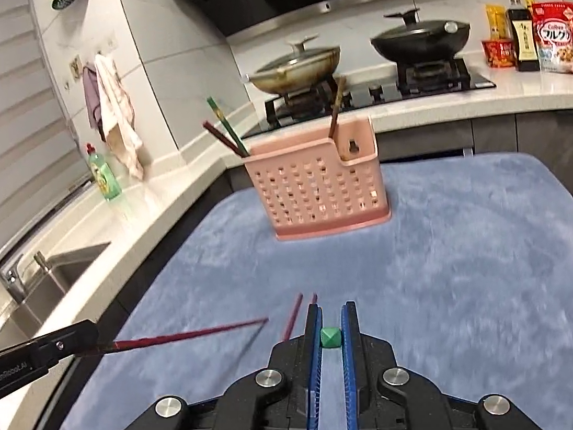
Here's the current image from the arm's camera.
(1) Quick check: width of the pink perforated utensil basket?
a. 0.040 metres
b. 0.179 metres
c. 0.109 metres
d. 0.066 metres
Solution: b. 0.179 metres
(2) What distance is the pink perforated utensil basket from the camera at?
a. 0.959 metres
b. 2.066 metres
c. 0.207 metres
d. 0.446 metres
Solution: d. 0.446 metres
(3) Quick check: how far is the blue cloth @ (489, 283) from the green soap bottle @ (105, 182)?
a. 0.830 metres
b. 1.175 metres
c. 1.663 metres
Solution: b. 1.175 metres
